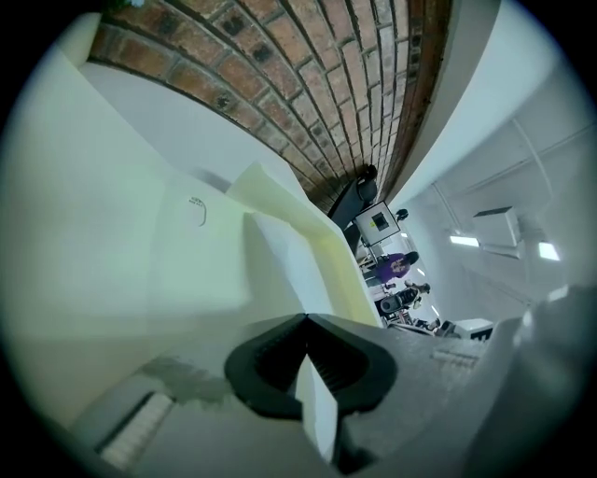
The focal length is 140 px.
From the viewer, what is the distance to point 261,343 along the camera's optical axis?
0.062m

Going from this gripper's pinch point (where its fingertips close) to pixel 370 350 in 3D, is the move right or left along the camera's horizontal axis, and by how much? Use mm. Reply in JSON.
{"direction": "right", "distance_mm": 23}

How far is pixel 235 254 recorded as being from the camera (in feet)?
0.390

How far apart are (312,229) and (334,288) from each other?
4.08 inches

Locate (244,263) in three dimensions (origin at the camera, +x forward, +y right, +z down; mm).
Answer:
(123, -53, 21)

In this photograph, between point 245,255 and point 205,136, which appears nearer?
point 245,255

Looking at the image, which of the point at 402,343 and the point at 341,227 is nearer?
the point at 402,343

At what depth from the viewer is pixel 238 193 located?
0.468ft

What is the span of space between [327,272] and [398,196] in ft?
6.626

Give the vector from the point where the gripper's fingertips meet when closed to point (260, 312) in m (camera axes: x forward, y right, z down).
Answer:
(0.003, -0.045, 0.009)

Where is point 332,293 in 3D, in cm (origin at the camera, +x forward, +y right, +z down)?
(21.5, 4.8, 8.4)

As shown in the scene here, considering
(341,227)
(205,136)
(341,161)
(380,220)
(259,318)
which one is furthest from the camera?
(380,220)

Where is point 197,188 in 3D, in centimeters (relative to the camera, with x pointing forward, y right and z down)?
(11.0, -9.9, -5.0)

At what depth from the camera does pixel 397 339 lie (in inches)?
2.12

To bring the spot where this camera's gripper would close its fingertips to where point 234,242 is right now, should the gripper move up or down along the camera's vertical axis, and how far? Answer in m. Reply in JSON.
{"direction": "up", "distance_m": 0.053}

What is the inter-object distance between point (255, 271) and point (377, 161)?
3.229ft

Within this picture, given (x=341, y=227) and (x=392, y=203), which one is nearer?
(x=341, y=227)

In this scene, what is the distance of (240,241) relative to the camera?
0.130 m

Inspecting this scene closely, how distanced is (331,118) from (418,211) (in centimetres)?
416.2

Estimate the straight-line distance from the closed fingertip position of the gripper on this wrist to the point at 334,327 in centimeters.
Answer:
3.4

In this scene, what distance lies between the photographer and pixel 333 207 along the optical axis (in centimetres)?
72.7

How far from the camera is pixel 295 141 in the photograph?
0.394 metres

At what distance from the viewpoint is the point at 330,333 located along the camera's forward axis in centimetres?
7.3

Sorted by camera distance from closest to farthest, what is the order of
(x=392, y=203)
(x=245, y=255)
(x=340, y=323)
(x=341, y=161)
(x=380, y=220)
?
(x=340, y=323)
(x=245, y=255)
(x=341, y=161)
(x=380, y=220)
(x=392, y=203)

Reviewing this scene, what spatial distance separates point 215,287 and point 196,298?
0.016m

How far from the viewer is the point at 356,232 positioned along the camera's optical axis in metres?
1.183

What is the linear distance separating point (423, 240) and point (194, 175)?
4666 millimetres
